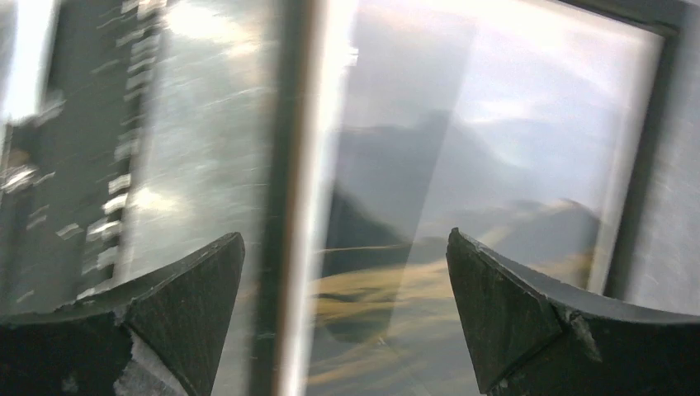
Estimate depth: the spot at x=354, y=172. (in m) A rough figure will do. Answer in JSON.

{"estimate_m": 0.24}

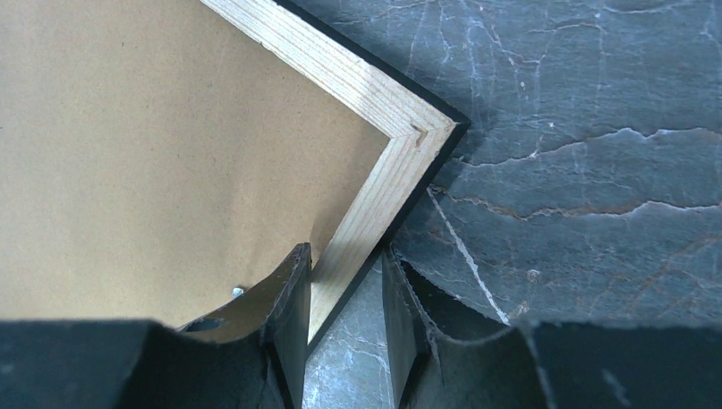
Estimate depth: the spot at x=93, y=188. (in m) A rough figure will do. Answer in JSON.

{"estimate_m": 0.22}

